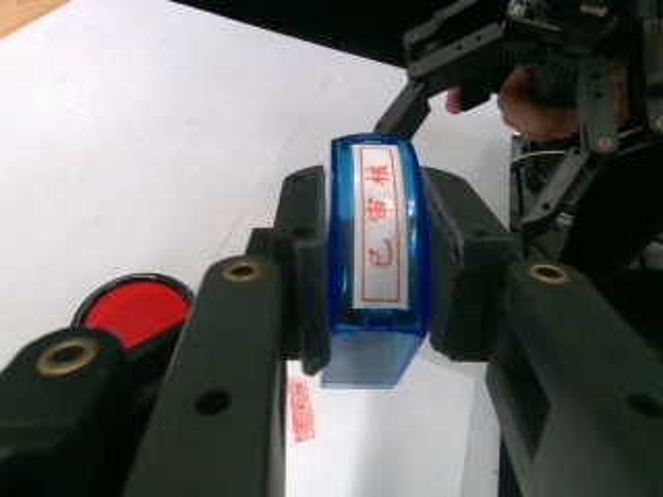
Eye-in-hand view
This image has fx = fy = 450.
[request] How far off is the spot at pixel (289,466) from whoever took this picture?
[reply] roughly 0.225 m
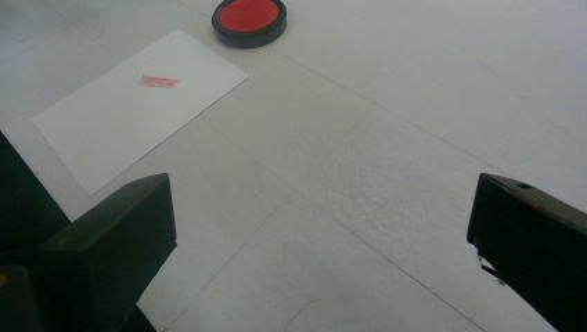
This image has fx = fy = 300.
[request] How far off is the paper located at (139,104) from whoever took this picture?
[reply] roughly 0.241 m
